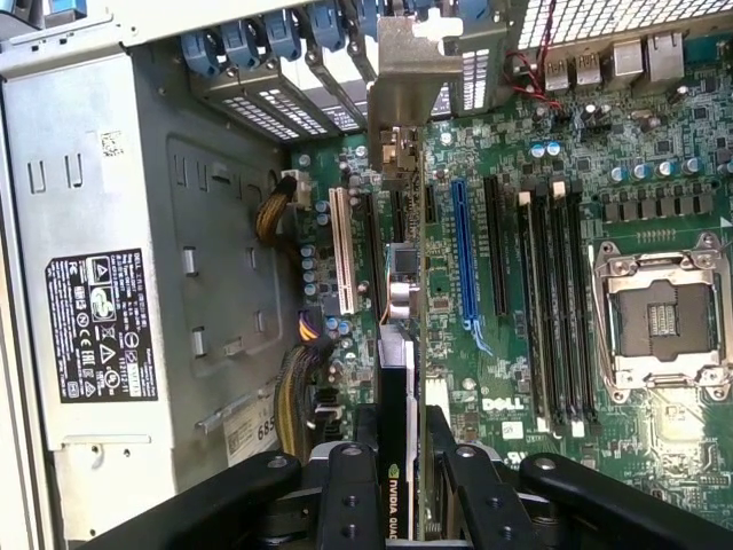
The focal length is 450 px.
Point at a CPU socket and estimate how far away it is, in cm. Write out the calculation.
Location: (662, 304)
Edges: (659, 252), (669, 386)
Apparent span = √((669 - 659)² + (386 - 252)²) = 134 px
Real span ≈ 8.2 cm
Depth = focal length × real span / apparent span = 450 × 8.2 / 134 = 27.5 cm
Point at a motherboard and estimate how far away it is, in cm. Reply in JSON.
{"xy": [570, 226], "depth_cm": 28.3}
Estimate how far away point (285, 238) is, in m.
0.309
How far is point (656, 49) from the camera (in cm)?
24.3
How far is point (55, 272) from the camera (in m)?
0.196
